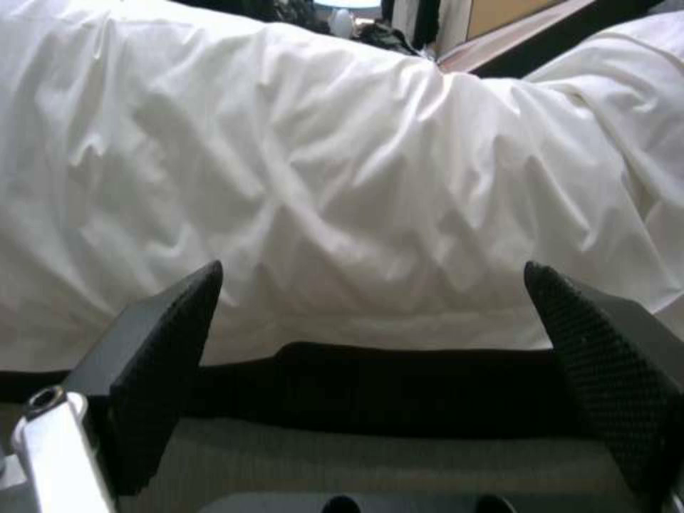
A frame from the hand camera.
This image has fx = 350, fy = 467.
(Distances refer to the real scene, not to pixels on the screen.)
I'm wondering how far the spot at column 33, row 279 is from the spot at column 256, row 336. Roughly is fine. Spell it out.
Two hundred fourteen millimetres.
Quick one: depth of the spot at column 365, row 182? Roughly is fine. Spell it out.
Three hundred forty-two millimetres.
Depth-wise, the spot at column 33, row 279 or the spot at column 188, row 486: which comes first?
The spot at column 33, row 279.
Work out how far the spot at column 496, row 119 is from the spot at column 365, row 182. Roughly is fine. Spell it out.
One hundred fifty-five millimetres.
